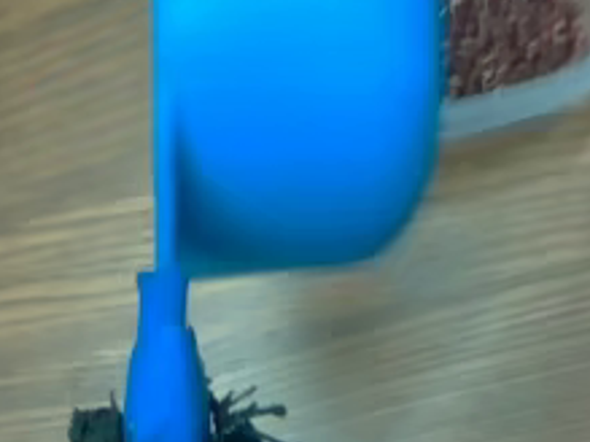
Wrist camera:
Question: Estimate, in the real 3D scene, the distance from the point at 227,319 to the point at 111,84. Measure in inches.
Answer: Roughly 5.1 inches.

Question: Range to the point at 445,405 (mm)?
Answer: Roughly 383 millimetres.

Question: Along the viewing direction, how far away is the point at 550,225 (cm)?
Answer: Roughly 39.7 centimetres.

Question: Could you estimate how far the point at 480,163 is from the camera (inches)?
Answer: Roughly 16.0 inches.

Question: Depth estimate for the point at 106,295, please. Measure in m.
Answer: Roughly 0.402 metres.

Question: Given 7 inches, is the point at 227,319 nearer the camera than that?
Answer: No.

